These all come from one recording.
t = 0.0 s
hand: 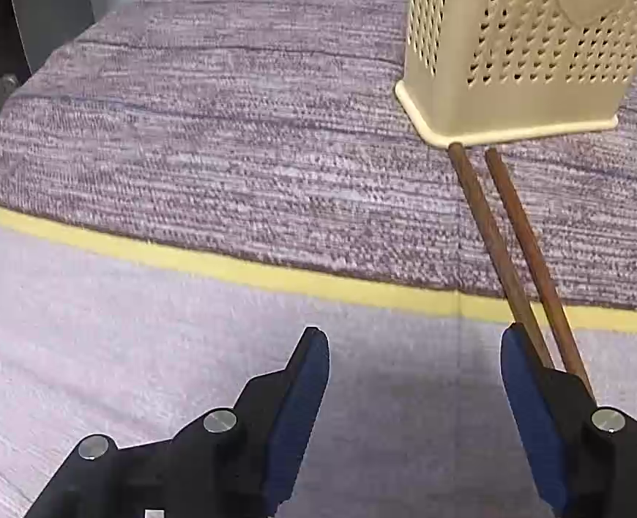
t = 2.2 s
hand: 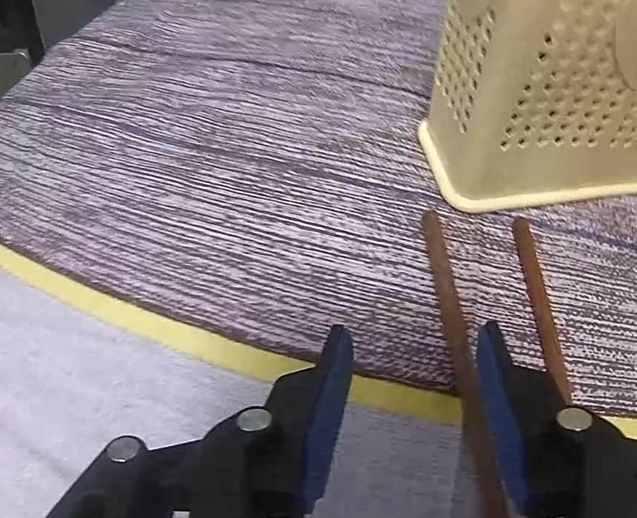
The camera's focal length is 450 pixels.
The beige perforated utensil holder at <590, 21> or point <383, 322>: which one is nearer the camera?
the beige perforated utensil holder at <590, 21>
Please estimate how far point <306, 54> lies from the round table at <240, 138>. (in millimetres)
around 82 mm
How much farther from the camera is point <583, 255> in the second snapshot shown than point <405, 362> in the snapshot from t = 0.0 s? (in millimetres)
26 mm
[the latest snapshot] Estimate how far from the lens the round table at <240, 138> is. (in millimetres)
around 215 mm
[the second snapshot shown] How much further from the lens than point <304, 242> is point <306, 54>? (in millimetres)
around 74 mm
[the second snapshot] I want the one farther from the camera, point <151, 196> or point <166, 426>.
point <151, 196>
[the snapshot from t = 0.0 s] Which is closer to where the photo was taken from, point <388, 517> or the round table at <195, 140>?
point <388, 517>
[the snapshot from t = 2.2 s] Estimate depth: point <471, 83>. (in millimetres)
around 148 mm
